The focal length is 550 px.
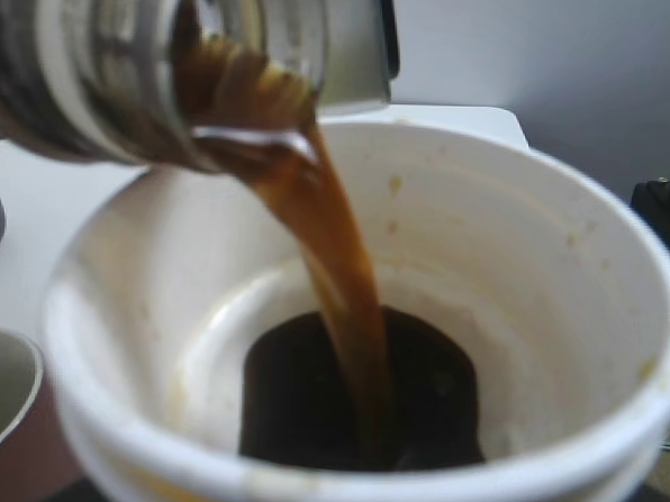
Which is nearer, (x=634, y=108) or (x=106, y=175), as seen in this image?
(x=106, y=175)

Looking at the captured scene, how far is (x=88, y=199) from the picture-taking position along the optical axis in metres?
0.481

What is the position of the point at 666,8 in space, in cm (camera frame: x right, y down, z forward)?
(34.9, -25.6, 57.8)

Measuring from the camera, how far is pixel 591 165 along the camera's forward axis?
694 mm

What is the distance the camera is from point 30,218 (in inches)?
17.93

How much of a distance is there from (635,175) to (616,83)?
132mm

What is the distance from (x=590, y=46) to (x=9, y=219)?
0.599 meters

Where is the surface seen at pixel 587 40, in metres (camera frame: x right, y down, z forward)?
(0.277, -0.231, 0.603)

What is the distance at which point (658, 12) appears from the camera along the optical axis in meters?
0.581

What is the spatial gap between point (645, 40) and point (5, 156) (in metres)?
0.674

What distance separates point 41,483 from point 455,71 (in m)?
0.579

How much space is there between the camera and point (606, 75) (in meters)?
0.624

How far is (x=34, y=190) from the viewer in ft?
1.616

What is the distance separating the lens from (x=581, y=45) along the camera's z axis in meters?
0.606

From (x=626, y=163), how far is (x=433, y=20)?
304mm

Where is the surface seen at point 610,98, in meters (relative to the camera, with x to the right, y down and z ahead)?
(0.320, -0.177, 0.639)

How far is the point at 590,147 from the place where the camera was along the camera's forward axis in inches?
26.71

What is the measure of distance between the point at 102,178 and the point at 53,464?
0.358m

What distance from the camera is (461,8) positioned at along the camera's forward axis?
0.594 m
